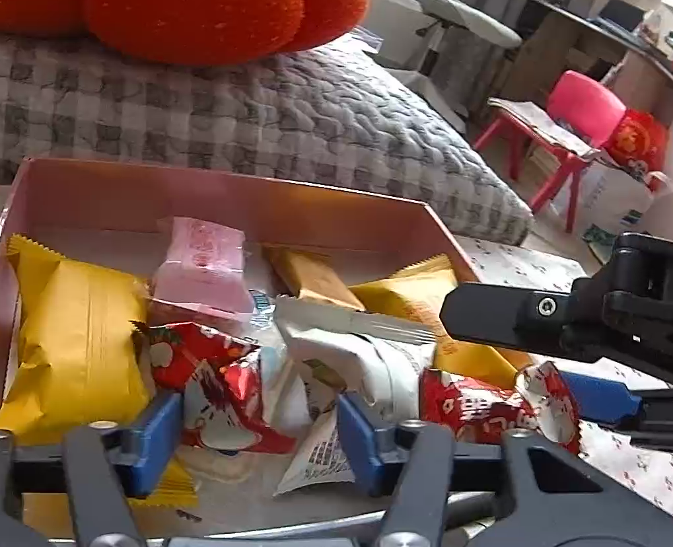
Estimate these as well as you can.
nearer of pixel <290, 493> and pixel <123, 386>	Pixel <123, 386>.
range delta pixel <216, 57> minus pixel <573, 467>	8 in.
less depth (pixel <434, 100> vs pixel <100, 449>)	Pixel <100, 449>.
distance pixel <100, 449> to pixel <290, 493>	4 in.
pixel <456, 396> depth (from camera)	7 in.
